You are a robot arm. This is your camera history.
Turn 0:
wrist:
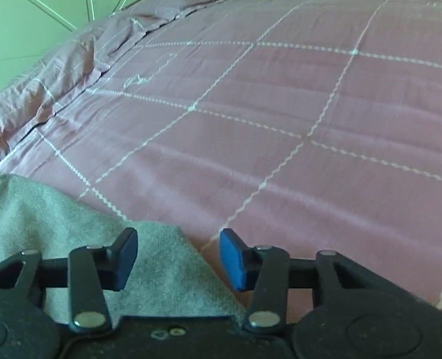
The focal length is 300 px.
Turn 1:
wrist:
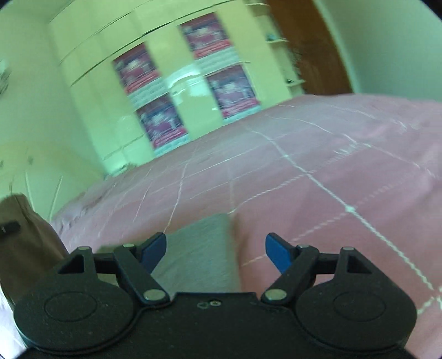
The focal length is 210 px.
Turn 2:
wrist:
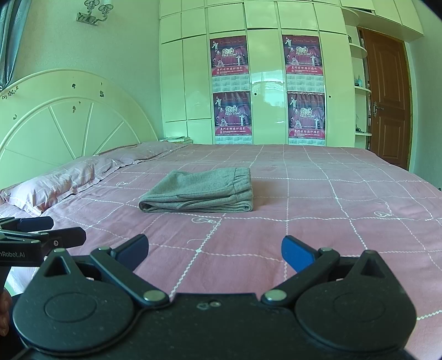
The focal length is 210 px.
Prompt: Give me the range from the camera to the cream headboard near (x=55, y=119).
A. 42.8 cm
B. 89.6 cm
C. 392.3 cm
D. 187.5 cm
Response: B

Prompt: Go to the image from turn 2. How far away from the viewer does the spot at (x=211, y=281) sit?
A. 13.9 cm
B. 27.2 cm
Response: B

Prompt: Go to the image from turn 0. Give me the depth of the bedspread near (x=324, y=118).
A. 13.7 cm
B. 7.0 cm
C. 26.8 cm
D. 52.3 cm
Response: C

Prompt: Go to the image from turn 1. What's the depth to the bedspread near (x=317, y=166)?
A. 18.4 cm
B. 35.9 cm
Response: B

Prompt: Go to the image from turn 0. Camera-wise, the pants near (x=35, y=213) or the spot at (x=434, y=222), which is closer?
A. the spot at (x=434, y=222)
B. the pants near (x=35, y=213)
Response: A

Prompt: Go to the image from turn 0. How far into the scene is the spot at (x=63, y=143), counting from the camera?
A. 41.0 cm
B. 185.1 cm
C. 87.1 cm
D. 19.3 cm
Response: A

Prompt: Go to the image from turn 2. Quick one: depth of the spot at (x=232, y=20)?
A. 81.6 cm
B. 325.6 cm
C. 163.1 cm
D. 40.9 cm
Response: C

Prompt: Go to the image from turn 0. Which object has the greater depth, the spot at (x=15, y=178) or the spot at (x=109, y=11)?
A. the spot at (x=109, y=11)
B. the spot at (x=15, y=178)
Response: A

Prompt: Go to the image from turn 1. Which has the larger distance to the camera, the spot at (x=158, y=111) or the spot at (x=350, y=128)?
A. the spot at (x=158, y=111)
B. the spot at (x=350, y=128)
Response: A

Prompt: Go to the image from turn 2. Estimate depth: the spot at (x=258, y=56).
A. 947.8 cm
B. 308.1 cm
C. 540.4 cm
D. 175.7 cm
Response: D

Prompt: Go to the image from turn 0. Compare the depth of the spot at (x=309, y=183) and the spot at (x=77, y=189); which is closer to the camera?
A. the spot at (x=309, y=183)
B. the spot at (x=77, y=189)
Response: A

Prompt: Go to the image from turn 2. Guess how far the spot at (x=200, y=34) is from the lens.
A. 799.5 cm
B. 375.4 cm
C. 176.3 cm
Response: C

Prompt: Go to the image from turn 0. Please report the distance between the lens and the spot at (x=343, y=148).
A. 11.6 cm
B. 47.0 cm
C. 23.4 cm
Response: C

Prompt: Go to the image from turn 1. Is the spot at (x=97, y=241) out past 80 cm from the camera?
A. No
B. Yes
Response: A

